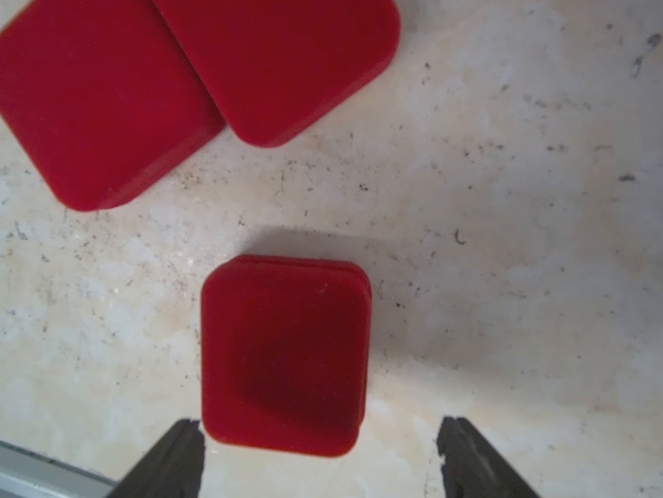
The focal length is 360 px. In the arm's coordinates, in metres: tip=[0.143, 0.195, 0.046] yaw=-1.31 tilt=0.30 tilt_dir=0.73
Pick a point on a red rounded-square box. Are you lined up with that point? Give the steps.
Red rounded-square box: at (283, 310)
Spot straight below the gripper: (330, 388)
Error right in the picture ≈ -0.015 m
Error up in the picture ≈ 0.022 m
Picture right, in the arm's axes = (cos(yaw), sin(yaw)) = (cos(-1.31), sin(-1.31)) = (0.258, -0.966)
Picture up, in the arm's axes = (-sin(yaw), cos(yaw)) = (0.966, 0.258)
Move = error right · picture right + error up · picture up = -0.015 · (0.258, -0.966) + 0.022 · (0.966, 0.258) = (0.017, 0.020) m
Target = tip + move = (0.143, 0.195) + (0.017, 0.020) = (0.160, 0.215) m
Length of the move = √(0.017² + 0.020²) = 0.026 m
Lined up (within 0.02 m)? 0.026 ≥ 0.02, so no
